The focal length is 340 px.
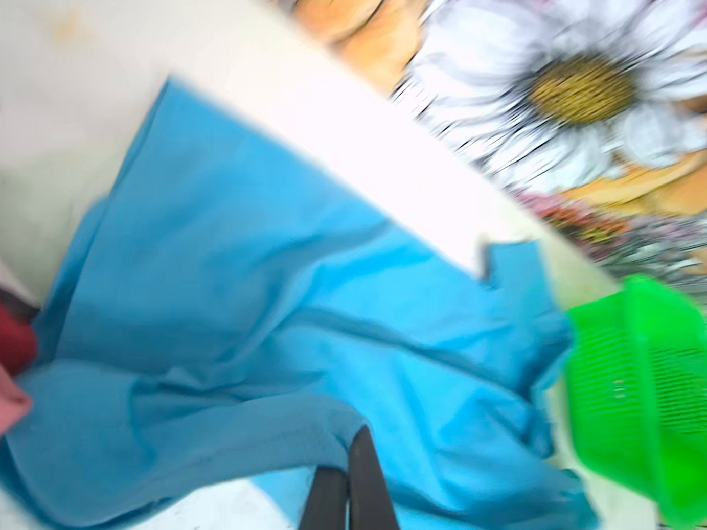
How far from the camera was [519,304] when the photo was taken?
434 mm

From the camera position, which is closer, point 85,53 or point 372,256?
point 85,53

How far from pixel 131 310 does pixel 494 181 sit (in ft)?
1.581

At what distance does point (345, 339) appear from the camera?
0.274 meters

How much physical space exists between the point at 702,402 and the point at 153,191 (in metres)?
0.851

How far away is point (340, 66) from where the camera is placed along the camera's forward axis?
0.339 meters

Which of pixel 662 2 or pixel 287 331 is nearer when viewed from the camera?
pixel 287 331

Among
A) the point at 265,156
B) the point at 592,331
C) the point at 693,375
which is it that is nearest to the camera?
the point at 265,156

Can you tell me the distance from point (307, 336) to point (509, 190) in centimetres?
41.1

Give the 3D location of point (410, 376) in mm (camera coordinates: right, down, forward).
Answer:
(49, 91, 307)

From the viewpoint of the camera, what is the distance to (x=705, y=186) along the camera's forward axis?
17.52 inches

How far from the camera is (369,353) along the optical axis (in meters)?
0.284

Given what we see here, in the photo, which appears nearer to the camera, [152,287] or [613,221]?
[152,287]

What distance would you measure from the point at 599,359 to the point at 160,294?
49.1 cm

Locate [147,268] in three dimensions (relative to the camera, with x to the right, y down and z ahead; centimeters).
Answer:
(-12.6, 0.2, 20.9)

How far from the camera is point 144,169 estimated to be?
219mm

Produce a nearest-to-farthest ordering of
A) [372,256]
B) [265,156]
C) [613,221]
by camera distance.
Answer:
[265,156]
[372,256]
[613,221]

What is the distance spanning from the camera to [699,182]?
44.0 cm

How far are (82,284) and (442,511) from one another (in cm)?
32.0

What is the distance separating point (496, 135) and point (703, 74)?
0.612ft

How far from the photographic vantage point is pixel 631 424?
39.8cm

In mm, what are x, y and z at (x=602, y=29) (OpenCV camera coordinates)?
(223, -197, 303)

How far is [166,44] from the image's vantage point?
243 millimetres
